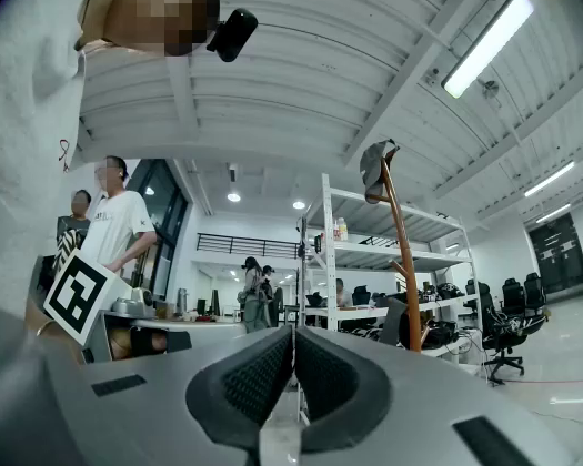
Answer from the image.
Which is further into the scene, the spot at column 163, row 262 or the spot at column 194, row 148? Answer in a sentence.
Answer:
That's the spot at column 163, row 262.
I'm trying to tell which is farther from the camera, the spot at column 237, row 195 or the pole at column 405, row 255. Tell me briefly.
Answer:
The spot at column 237, row 195, I'd say.
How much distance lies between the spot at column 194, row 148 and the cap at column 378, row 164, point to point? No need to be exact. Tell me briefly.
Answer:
Estimated: 2.0 meters.
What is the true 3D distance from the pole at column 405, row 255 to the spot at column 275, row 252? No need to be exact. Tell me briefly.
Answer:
6.3 meters or so.
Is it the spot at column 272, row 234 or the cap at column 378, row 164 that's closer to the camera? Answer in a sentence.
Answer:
The cap at column 378, row 164 sits closer.
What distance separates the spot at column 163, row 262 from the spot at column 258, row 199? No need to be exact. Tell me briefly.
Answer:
Estimated: 3.9 meters.
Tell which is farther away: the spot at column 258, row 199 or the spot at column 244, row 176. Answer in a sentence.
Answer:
It would be the spot at column 258, row 199.
